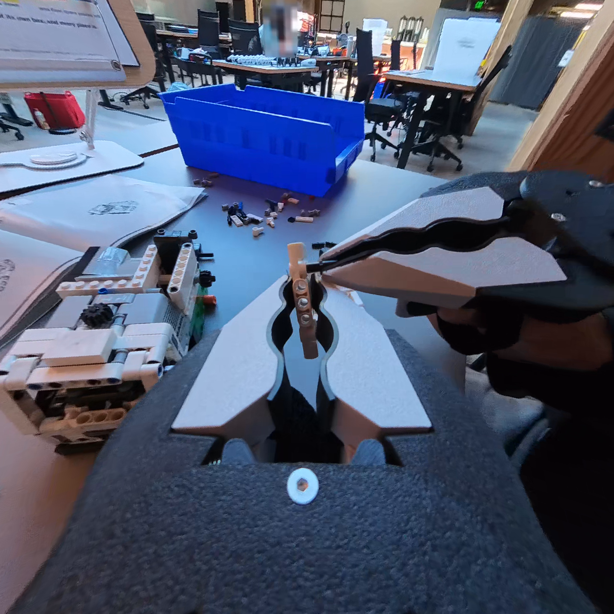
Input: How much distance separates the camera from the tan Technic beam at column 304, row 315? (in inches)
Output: 4.8 inches
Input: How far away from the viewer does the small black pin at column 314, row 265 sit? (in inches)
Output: 4.8 inches
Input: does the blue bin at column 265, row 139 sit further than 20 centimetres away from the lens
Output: yes
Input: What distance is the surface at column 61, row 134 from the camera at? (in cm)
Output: 274.6 centimetres
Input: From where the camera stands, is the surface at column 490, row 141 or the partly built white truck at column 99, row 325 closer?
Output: the partly built white truck at column 99, row 325
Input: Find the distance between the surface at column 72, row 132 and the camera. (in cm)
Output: 283.2 centimetres
